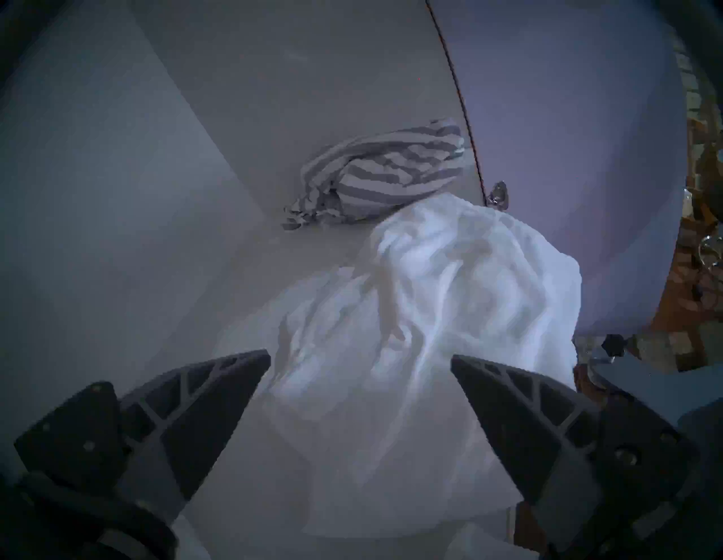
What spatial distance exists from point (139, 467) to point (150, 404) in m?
0.02

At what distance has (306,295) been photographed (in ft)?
1.16

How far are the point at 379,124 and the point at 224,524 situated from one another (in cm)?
59.3

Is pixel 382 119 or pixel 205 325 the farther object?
pixel 382 119

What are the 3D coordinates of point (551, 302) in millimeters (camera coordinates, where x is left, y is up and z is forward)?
(-121, -15, 162)

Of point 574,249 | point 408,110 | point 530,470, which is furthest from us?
point 574,249

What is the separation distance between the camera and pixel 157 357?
419mm

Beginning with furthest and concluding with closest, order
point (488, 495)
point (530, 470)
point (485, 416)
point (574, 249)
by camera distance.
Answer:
point (574, 249), point (488, 495), point (485, 416), point (530, 470)

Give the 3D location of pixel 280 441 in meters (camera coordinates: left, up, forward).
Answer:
(0.063, -0.130, 0.207)

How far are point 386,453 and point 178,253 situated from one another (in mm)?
509

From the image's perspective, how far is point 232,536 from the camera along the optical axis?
0.532 ft

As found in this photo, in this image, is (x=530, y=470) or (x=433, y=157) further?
(x=433, y=157)

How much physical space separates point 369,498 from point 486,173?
1.826 ft

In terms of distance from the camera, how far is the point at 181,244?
1.623 ft

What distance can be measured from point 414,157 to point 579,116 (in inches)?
12.80

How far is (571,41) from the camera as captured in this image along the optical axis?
1.062 feet

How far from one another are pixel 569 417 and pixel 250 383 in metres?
0.10

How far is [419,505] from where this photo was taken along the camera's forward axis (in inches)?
5.09

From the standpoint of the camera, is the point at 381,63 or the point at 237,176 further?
the point at 237,176

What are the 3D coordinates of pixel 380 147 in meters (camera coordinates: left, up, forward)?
(-0.033, 0.194, 0.396)

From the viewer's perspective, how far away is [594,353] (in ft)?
2.10

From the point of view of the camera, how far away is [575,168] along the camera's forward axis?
0.47 metres

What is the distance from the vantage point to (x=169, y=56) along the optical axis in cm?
45.3
